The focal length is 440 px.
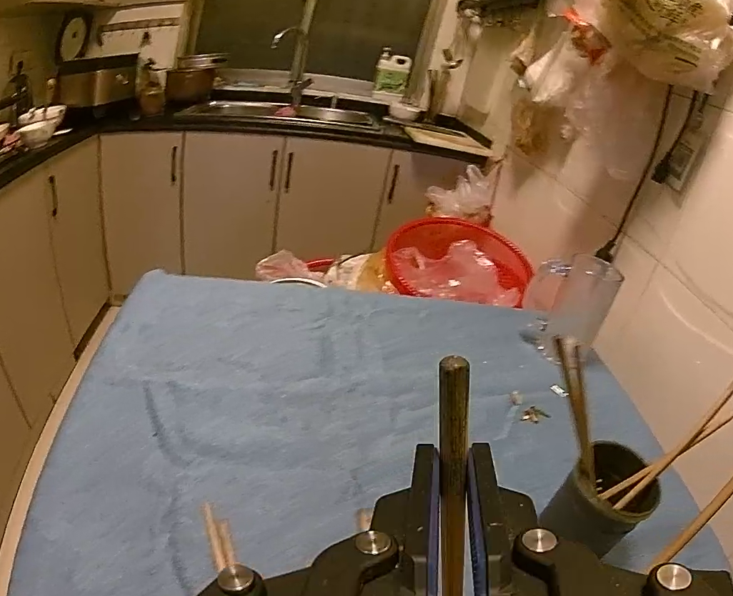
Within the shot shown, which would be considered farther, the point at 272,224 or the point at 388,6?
the point at 388,6

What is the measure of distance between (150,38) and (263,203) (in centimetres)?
107.5

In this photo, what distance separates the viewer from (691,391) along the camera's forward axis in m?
0.517

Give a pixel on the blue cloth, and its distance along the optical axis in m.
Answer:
[246,397], 0.436 m

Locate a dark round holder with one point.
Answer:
(611, 497)

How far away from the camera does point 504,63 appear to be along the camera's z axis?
134.8cm

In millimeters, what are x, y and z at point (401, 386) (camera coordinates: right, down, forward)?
(39, 100, 487)

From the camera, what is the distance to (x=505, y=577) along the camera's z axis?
0.063 meters

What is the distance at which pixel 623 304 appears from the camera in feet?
2.335

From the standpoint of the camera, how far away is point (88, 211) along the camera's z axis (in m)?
1.347

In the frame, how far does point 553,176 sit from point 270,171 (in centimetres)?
92.7

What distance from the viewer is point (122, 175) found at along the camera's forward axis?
1.398 metres

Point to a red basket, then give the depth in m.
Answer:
(461, 269), 0.832 m

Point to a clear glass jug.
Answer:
(579, 304)

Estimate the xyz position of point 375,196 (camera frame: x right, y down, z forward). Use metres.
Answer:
(0.025, -0.358, 1.531)

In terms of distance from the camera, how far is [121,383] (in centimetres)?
41.7

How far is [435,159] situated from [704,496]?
1.299 metres

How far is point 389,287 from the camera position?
0.884 metres

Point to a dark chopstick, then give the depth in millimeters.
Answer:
(451, 526), 103 millimeters

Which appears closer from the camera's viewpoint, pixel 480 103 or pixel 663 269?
pixel 663 269

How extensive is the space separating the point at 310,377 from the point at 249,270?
49.55 inches

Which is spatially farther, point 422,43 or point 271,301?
point 422,43
